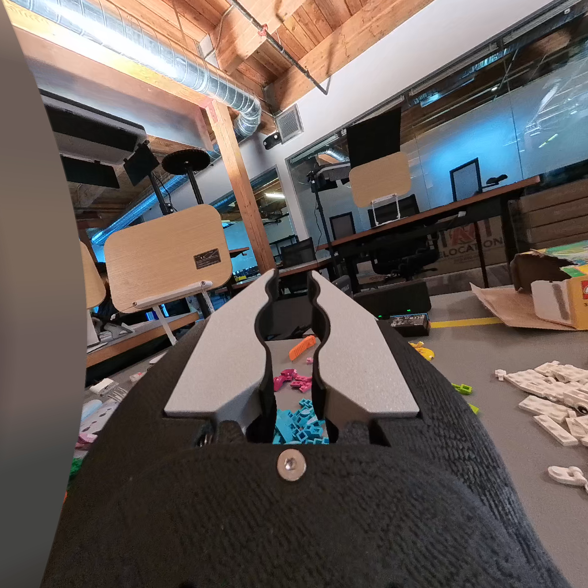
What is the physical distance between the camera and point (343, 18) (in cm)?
301.6

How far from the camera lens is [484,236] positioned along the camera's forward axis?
3.188 meters

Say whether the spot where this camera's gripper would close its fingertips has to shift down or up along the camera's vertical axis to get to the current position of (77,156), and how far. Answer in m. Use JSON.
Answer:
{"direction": "up", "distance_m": 0.415}

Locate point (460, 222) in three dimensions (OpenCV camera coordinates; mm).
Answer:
(920, -393, 1361)

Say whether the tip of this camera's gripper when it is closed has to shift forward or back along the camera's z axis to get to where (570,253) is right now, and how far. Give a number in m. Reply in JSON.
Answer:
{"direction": "forward", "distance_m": 0.160}

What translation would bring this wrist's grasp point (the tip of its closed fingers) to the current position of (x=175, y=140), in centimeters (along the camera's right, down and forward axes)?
(-123.2, -158.4, 240.8)

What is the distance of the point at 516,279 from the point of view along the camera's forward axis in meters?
0.397

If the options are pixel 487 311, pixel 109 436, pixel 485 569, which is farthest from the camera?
pixel 487 311

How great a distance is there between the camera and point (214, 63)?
2.785m

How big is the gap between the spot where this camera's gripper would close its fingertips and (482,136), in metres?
3.943

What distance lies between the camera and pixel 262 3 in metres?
2.339

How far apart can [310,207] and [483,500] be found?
4.440 m

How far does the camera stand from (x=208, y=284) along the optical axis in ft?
2.067

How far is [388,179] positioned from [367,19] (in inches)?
119.24

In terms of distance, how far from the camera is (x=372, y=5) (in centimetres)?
289.6

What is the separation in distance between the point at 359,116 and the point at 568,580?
13.851 ft

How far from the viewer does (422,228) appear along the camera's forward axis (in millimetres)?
1480

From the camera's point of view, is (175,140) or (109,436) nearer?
(109,436)

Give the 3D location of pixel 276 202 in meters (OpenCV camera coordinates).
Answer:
(-0.339, -1.785, 4.833)

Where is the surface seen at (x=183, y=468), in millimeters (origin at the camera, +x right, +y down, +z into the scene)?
(-22, 35, 50)

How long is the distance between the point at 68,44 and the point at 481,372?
122.85 inches

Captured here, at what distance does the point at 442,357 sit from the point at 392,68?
4.101 m

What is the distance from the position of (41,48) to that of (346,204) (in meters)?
3.320

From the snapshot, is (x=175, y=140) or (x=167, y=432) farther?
(x=175, y=140)

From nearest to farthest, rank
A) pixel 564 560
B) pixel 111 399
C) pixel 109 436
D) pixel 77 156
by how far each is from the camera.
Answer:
1. pixel 109 436
2. pixel 564 560
3. pixel 111 399
4. pixel 77 156

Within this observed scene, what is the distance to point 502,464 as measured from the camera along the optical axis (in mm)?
54
